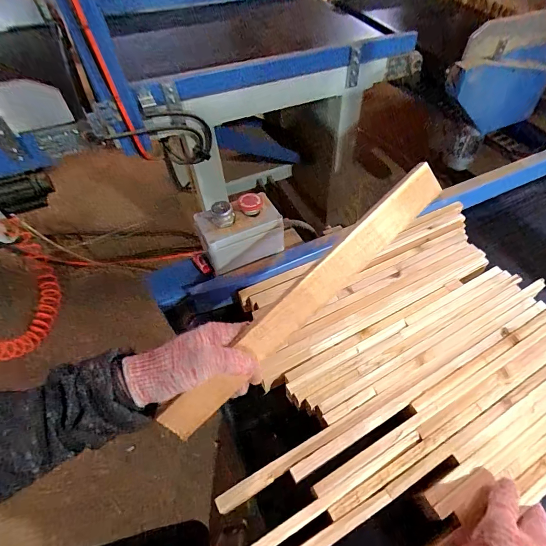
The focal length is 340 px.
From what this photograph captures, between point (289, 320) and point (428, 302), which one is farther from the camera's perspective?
point (428, 302)

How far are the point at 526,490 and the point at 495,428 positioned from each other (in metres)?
0.072

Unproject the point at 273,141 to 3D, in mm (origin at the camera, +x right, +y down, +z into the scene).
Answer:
(15, -608, 1617)

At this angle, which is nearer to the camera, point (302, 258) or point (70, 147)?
point (302, 258)

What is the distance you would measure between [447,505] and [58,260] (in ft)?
6.458

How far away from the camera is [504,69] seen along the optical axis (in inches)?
49.60

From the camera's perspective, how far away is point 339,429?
1.405 feet

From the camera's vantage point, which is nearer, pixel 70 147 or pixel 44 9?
pixel 70 147

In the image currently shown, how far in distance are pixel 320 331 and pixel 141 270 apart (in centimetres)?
146.7

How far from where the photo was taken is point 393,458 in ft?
1.321

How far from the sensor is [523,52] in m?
1.261

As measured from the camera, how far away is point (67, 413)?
1.177 feet

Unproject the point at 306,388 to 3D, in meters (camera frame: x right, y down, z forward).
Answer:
(0.048, 0.161, 0.464)

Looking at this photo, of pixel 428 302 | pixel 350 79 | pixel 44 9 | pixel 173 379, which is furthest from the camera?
pixel 44 9

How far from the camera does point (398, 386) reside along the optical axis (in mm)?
458

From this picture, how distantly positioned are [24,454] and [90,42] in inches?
33.31

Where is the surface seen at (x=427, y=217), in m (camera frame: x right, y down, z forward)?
(0.312, -0.111, 0.658)

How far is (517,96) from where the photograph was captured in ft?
4.512

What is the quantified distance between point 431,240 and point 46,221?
6.645 ft

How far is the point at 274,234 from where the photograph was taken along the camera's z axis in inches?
22.23

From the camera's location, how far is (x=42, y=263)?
183.6cm

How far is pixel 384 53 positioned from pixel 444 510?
4.869 feet

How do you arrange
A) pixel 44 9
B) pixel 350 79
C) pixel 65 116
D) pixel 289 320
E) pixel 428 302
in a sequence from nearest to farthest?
pixel 289 320, pixel 428 302, pixel 65 116, pixel 350 79, pixel 44 9
